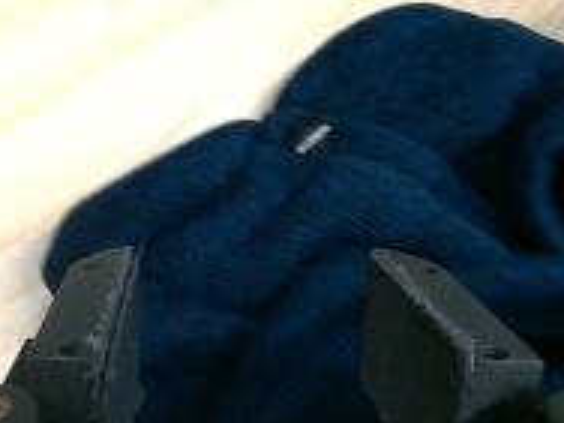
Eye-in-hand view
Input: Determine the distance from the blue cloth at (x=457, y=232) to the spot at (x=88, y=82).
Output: 11.9cm
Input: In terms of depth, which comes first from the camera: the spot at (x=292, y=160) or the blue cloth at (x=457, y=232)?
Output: the blue cloth at (x=457, y=232)
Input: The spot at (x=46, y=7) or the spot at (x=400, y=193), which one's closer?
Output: the spot at (x=400, y=193)
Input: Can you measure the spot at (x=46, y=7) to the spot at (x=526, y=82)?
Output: 15.1cm
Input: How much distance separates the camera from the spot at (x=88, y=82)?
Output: 20.0cm
